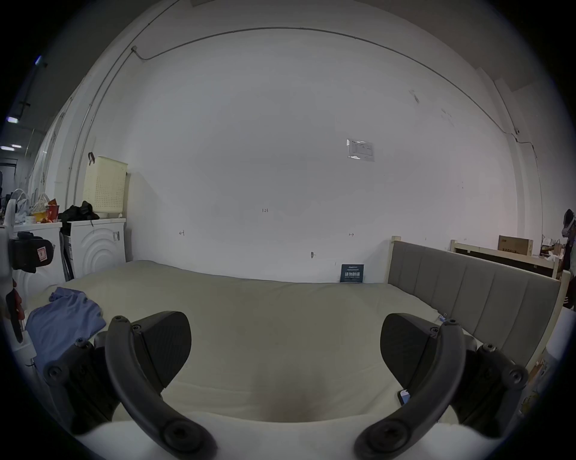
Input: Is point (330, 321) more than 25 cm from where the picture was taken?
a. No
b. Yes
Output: b
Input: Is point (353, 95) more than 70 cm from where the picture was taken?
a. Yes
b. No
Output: a
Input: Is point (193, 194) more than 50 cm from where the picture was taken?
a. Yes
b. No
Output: a
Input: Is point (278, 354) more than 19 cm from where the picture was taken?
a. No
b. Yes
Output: b
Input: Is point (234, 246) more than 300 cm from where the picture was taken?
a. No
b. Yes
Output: a
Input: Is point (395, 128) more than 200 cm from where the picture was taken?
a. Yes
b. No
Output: b
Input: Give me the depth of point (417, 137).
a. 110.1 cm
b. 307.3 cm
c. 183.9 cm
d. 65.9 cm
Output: a
